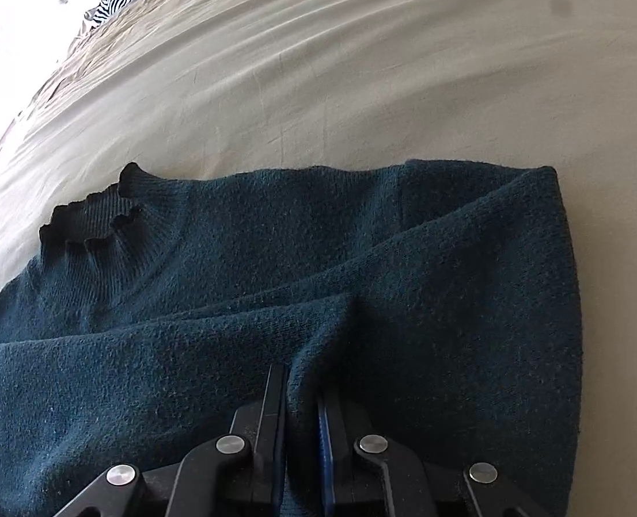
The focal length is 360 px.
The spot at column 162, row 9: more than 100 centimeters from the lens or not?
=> No
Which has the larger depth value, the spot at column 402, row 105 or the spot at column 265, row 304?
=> spot at column 402, row 105
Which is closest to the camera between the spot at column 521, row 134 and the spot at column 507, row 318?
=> spot at column 507, row 318
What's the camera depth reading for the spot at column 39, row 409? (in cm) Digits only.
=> 15.4
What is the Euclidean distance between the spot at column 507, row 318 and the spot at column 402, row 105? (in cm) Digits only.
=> 13.0
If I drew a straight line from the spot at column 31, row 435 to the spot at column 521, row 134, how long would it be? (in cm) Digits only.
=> 32.5
